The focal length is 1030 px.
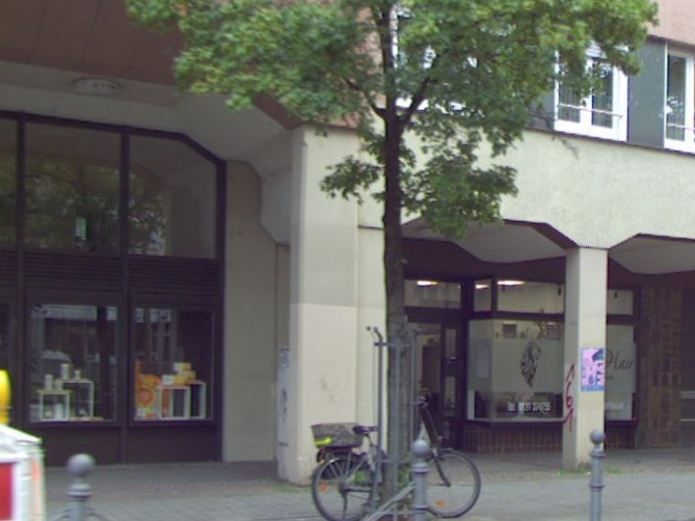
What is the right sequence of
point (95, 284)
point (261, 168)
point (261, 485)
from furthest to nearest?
point (261, 168), point (95, 284), point (261, 485)

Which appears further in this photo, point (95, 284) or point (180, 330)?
point (180, 330)

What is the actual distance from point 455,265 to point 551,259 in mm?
1873

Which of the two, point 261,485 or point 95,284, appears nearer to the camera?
point 261,485

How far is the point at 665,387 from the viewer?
18.1 m

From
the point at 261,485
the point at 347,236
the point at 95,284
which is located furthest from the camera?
the point at 95,284

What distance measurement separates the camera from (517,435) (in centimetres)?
1706

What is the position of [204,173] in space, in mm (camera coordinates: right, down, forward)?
(-2226, -1272, 16515)

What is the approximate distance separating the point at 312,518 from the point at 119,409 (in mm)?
5227

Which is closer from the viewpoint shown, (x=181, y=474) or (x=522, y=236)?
(x=181, y=474)

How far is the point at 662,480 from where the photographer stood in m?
12.7

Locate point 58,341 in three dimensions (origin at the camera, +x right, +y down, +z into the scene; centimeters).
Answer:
(-393, 108, 1423)

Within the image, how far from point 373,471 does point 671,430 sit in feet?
33.9

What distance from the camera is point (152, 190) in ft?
66.5

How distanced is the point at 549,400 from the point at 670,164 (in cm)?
598

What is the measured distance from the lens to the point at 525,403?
16.9m

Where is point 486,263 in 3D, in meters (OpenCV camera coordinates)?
(2.24, 0.04, 16.61)

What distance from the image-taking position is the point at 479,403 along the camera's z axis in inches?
807

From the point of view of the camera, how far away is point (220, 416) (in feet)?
48.0

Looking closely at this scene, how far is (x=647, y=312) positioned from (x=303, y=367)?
8.24 m

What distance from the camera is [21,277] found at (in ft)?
44.7

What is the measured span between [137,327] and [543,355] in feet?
21.8

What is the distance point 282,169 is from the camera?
1443 centimetres
